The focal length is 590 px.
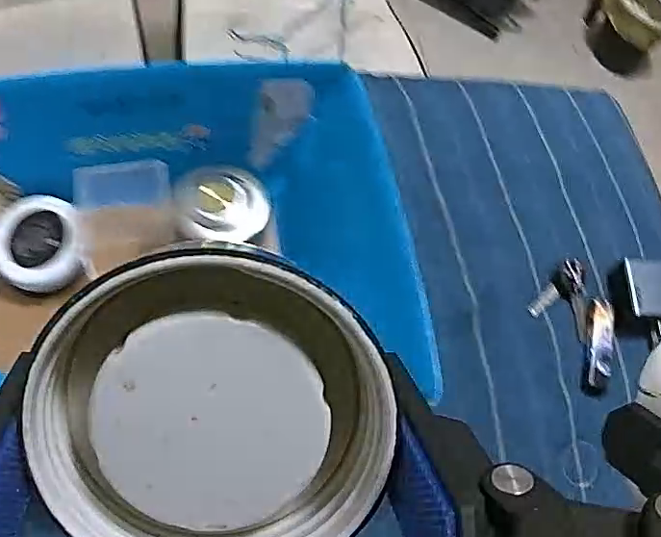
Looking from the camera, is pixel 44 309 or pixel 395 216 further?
pixel 44 309

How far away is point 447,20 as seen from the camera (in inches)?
68.74

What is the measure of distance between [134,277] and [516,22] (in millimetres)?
2014

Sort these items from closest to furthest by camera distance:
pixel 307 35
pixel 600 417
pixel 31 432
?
pixel 31 432 < pixel 600 417 < pixel 307 35

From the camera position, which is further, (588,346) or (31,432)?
(588,346)

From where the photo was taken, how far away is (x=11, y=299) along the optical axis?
396mm

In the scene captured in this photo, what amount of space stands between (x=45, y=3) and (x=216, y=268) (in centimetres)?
113.2

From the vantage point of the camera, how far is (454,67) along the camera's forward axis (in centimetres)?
164.2

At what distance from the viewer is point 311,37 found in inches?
39.12

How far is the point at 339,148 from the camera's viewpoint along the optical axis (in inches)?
16.18

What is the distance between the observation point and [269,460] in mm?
95

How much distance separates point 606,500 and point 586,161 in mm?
324

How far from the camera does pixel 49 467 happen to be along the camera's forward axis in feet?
0.28

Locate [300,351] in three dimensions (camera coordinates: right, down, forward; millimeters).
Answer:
(-5, 14, 98)

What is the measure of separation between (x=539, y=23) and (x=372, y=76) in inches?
62.32

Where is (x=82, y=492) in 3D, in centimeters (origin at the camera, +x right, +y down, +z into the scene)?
(-3.9, 3.8, 8.7)

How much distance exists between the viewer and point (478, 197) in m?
0.52

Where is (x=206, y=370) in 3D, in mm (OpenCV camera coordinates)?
(-20, 17, 93)

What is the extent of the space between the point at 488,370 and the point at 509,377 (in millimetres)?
19

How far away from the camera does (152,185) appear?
39.6 centimetres

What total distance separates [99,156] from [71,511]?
0.38 meters

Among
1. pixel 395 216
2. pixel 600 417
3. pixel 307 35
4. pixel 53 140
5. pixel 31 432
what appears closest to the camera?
pixel 31 432

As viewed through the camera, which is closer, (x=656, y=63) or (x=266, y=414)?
(x=266, y=414)
